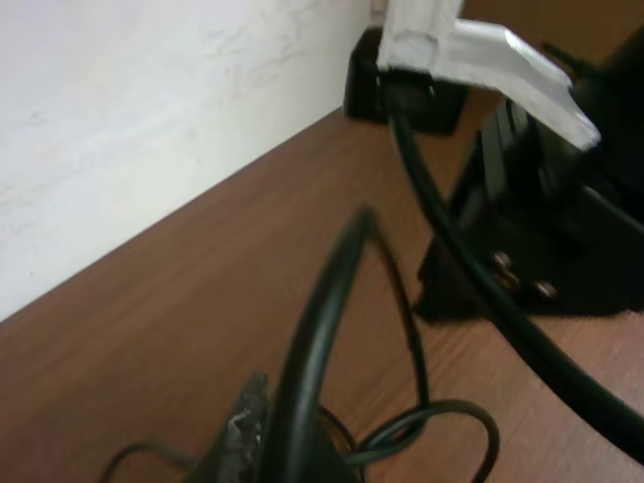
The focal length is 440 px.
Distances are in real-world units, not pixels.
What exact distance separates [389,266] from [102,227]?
36.8 centimetres

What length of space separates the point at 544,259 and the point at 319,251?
0.399 m

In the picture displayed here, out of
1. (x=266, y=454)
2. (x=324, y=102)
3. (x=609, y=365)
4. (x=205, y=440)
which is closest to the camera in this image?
(x=266, y=454)

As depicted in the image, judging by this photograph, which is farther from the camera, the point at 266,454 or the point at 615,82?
the point at 615,82

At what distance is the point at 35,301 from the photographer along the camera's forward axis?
1.675ft

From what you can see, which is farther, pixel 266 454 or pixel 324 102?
pixel 324 102

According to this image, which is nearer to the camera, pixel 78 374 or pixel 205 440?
pixel 205 440

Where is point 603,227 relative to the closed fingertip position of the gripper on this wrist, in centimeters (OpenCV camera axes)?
(8.9, -3.8, 3.5)

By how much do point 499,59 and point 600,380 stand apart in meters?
0.372

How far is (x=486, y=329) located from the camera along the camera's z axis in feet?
1.463

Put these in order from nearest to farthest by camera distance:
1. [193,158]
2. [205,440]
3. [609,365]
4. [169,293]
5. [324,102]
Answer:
[205,440]
[609,365]
[169,293]
[193,158]
[324,102]

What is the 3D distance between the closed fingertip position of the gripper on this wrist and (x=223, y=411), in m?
0.336

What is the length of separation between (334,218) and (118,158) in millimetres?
289

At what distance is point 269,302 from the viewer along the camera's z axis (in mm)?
489

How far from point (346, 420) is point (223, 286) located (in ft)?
0.705

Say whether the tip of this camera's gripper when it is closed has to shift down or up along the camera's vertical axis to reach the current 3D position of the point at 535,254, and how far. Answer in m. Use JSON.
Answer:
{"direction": "up", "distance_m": 0.030}

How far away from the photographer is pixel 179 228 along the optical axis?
59.7cm

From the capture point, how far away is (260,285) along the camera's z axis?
509 millimetres

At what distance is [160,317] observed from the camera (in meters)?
0.482

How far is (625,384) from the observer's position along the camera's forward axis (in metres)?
0.398

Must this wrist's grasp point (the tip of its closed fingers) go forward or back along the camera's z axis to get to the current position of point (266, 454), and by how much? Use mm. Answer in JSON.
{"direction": "back", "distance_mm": 32}

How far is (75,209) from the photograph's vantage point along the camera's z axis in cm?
50.9

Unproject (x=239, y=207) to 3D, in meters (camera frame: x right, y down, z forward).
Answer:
(-0.121, -0.049, 0.624)

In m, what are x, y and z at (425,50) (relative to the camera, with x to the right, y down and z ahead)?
(0.031, -0.058, 0.135)

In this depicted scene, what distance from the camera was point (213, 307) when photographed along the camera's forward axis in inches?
19.19

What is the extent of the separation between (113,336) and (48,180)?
0.193m

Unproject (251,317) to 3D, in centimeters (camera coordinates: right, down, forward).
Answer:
(-7.8, 8.3, 47.4)
